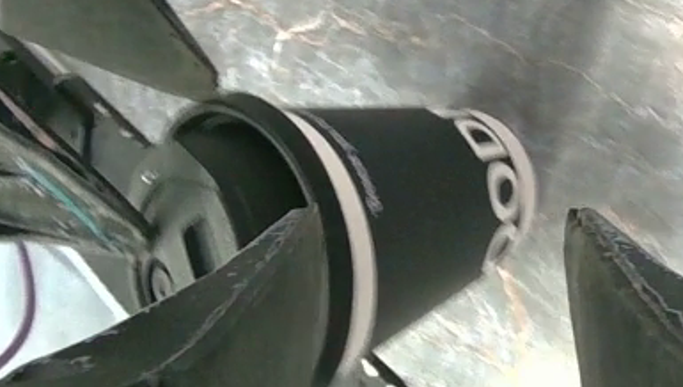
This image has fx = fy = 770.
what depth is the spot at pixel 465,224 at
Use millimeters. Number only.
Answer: 237
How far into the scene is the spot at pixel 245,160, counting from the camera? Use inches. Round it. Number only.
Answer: 8
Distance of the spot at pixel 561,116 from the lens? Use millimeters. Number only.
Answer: 260
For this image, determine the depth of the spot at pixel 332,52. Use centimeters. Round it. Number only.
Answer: 34
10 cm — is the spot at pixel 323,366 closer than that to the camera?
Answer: no
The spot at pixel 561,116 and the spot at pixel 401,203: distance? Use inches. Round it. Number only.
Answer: 3
